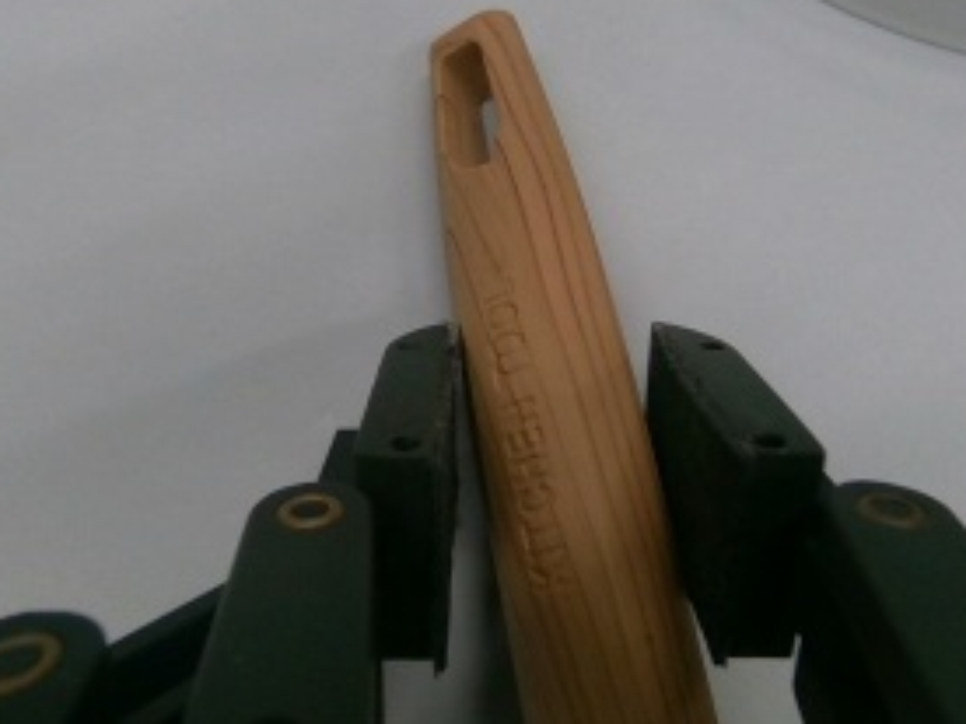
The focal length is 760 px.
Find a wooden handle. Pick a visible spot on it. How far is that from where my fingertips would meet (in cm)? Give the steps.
Where the fingertips would meet: at (537, 397), depth ≈ 11.4 cm
Wooden handle: at (614, 687), depth ≈ 7.9 cm
Ahead = object depth − fingertip depth = 7.9 − 11.4 = -3.5 cm
Right of the fingertips ≈ 0.5 cm
Down from the fingertips ≈ 2.8 cm
Total distance = √(ahead² + right² + down²) = √((-3.5)² + 0.5² + 2.8²) = 4.5 cm
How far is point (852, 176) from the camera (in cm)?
12.8
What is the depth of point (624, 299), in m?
0.12
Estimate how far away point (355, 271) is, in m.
0.12
